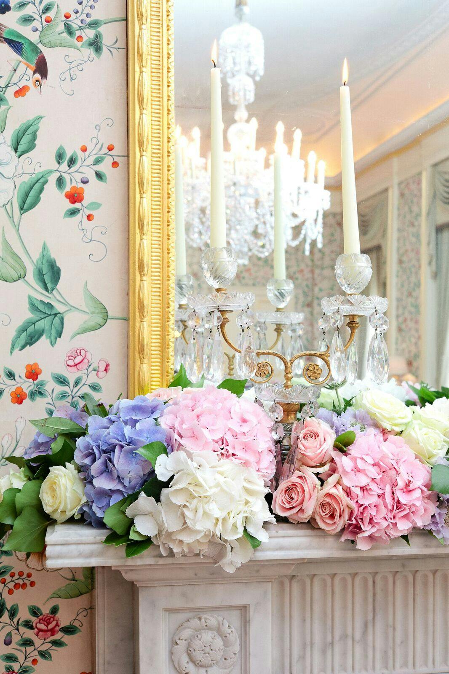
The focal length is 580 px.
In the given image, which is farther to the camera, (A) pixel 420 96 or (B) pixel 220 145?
(A) pixel 420 96

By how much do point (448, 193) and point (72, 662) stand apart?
1014 millimetres

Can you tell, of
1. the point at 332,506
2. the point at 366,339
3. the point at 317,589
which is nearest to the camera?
the point at 332,506

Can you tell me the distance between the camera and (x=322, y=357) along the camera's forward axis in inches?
30.6

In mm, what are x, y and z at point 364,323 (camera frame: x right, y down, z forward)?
(244, -24, 1016)

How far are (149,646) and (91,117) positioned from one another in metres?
0.76

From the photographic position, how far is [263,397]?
0.76 m

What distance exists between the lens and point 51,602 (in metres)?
0.90

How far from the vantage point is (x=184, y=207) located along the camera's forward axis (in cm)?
96

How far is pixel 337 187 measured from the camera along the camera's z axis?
3.18 ft

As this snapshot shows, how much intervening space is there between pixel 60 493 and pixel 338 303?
42 centimetres

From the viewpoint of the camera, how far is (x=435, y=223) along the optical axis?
1.07m

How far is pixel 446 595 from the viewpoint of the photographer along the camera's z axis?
2.85ft

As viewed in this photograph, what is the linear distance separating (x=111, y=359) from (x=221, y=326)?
0.83ft

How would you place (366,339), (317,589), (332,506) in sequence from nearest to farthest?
(332,506), (317,589), (366,339)

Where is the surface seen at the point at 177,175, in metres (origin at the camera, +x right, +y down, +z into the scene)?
(-0.08, -0.26, 0.96)

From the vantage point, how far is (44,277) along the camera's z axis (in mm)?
908

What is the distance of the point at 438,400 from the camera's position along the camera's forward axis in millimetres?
836

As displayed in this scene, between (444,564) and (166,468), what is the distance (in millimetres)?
478

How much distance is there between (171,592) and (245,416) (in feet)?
0.81

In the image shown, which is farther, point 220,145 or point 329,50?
point 329,50

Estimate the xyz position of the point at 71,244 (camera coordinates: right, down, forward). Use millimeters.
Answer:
(-239, -144, 914)
